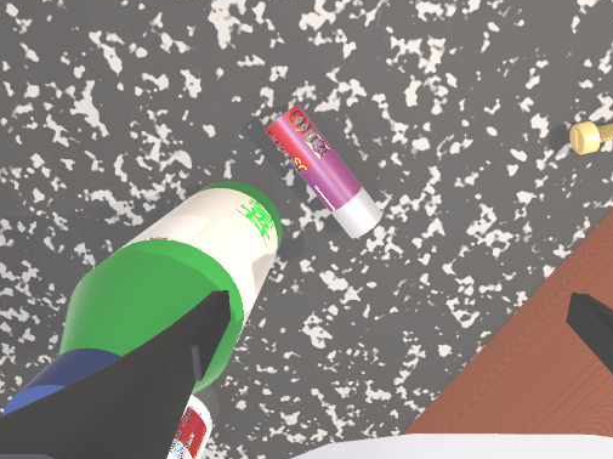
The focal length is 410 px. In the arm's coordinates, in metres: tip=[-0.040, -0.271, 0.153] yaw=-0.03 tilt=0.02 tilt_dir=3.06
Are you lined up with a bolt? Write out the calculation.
Bolt: at (591, 136)
Where the gripper would land: (378, 197)
Error right in the image ≈ 0.099 m
Error up in the image ≈ 0.036 m
Image right, in the arm's axes = (cos(yaw), sin(yaw)) = (cos(-0.03), sin(-0.03)) = (1.000, -0.030)
Image up, in the arm's axes = (-sin(yaw), cos(yaw)) = (0.030, 1.000)
Move = error right * image right + error up * image up = 0.099 * (1.000, -0.030) + 0.036 * (0.030, 1.000) = (0.100, 0.033) m
Goal = tip + move = (-0.040, -0.271) + (0.100, 0.033) = (0.060, -0.238) m
Length of the move = sqrt(0.100^2 + 0.033^2) = 0.105 m
Lined up (within 0.02 m)? 0.105 >= 0.02, so no
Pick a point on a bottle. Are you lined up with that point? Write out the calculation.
Bottle: at (166, 284)
Where the gripper would land: (378, 197)
Error right in the image ≈ -0.069 m
Error up in the image ≈ 0.001 m
Image right, in the arm's axes = (cos(yaw), sin(yaw)) = (cos(-0.03), sin(-0.03)) = (1.000, -0.030)
Image up, in the arm's axes = (-sin(yaw), cos(yaw)) = (0.030, 1.000)
Move = error right * image right + error up * image up = -0.069 * (1.000, -0.030) + 0.001 * (0.030, 1.000) = (-0.069, 0.003) m
Goal = tip + move = (-0.040, -0.271) + (-0.069, 0.003) = (-0.109, -0.268) m
Length of the move = sqrt((-0.069)^2 + 0.003^2) = 0.069 m
Lined up (within 0.02 m)? 0.069 >= 0.02, so no
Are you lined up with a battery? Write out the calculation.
Battery: at (324, 171)
Where the gripper would land: (378, 197)
Error right in the image ≈ -0.028 m
Error up in the image ≈ 0.018 m
Image right, in the arm's axes = (cos(yaw), sin(yaw)) = (cos(-0.03), sin(-0.03)) = (1.000, -0.030)
Image up, in the arm's axes = (-sin(yaw), cos(yaw)) = (0.030, 1.000)
Move = error right * image right + error up * image up = -0.028 * (1.000, -0.030) + 0.018 * (0.030, 1.000) = (-0.027, 0.019) m
Goal = tip + move = (-0.040, -0.271) + (-0.027, 0.019) = (-0.067, -0.252) m
Length of the move = sqrt((-0.027)^2 + 0.019^2) = 0.033 m
Lined up (within 0.02 m)? 0.033 >= 0.02, so no
